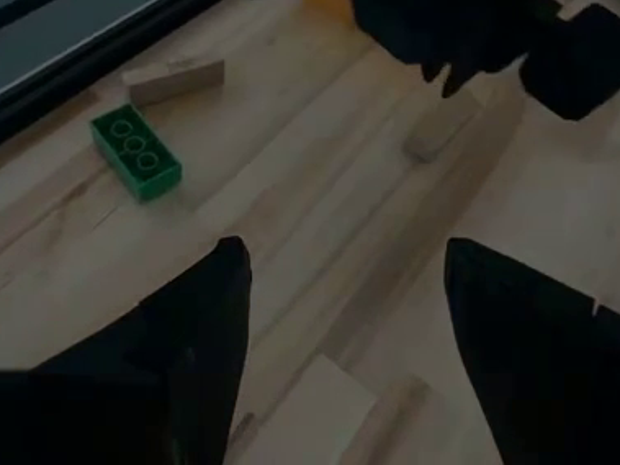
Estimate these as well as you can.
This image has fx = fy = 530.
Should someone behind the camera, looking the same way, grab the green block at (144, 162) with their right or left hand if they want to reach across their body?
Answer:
right
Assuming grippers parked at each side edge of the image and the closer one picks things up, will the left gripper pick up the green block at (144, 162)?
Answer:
yes
